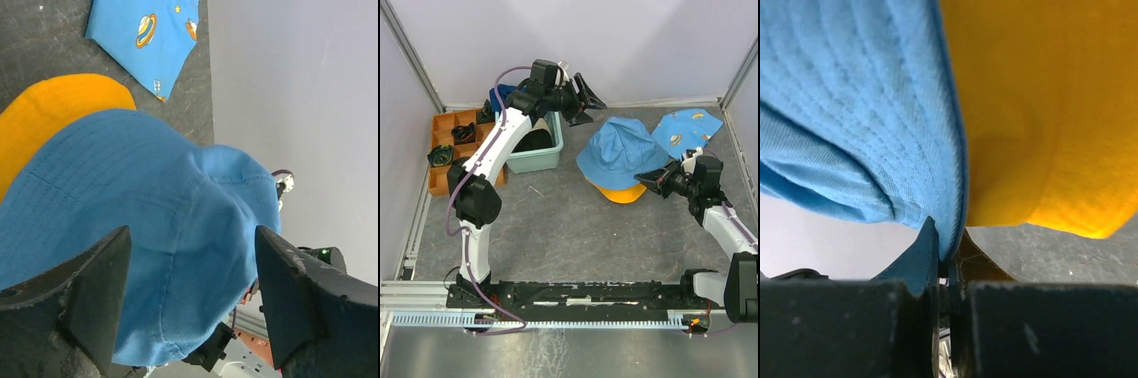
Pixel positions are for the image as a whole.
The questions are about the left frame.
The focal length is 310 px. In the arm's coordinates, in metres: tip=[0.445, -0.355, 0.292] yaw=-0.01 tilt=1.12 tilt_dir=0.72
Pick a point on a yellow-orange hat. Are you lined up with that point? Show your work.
Yellow-orange hat: pixel (27, 134)
Spot straight below the gripper: (76, 201)
Offset right in the picture ≈ 0.000 m
Offset up in the picture ≈ 0.041 m
Picture right, in the arm's axes = (cos(yaw), sin(yaw)) = (cos(-0.01), sin(-0.01)) = (1.000, -0.010)
Picture up, in the arm's axes = (-sin(yaw), cos(yaw)) = (0.010, 1.000)
Move = offset right · picture right + offset up · picture up = 0.000 · (1.000, -0.010) + 0.041 · (0.010, 1.000) = (0.000, 0.041) m
Target = tip + move = (0.445, -0.355) + (0.000, 0.041) = (0.445, -0.314) m
Length of the move = √(0.000² + 0.041²) = 0.041 m
Lined up (within 0.02 m)? 0.041 ≥ 0.02, so no
